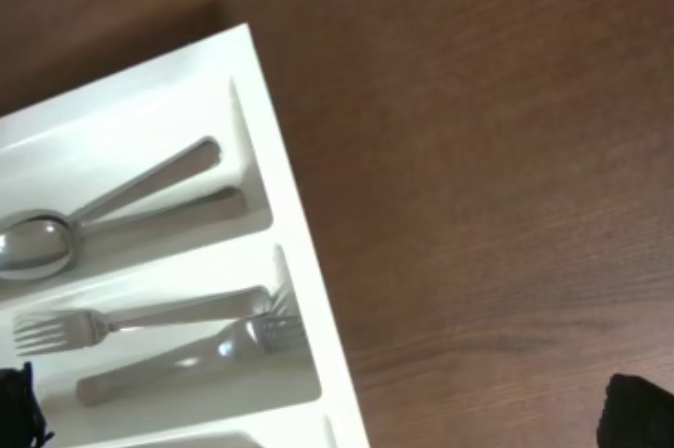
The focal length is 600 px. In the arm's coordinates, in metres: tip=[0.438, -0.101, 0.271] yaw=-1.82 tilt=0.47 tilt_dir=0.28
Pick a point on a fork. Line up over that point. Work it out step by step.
Fork: at (56, 331)
Spot straight below the gripper: (430, 229)
Gap right in the image ≈ -0.263 m
Gap up in the image ≈ -0.080 m
Image right, in the arm's axes = (cos(yaw), sin(yaw)) = (cos(-1.82), sin(-1.82)) = (-0.247, -0.969)
Image up, in the arm's axes = (-sin(yaw), cos(yaw)) = (0.969, -0.247)
Move = gap right × image right + gap up × image up = -0.263 × (-0.247, -0.969) + (-0.080) × (0.969, -0.247) = (-0.013, 0.275) m
Target = tip + move = (0.438, -0.101) + (-0.013, 0.275) = (0.425, 0.174) m
Length of the move = √((-0.013)² + 0.275²) = 0.275 m
Lined up before moving (within 0.02 m)? 0.275 ≥ 0.02, so no
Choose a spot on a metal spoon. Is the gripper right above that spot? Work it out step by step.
Metal spoon: at (35, 237)
Spot straight below the gripper: (430, 229)
Gap right in the image ≈ -0.270 m
Gap up in the image ≈ -0.012 m
Image right, in the arm's axes = (cos(yaw), sin(yaw)) = (cos(-1.82), sin(-1.82)) = (-0.247, -0.969)
Image up, in the arm's axes = (-sin(yaw), cos(yaw)) = (0.969, -0.247)
Move = gap right × image right + gap up × image up = -0.270 × (-0.247, -0.969) + (-0.012) × (0.969, -0.247) = (0.055, 0.265) m
Target = tip + move = (0.438, -0.101) + (0.055, 0.265) = (0.493, 0.164) m
Length of the move = √(0.055² + 0.265²) = 0.271 m
Lined up (within 0.02 m)? 0.271 ≥ 0.02, so no
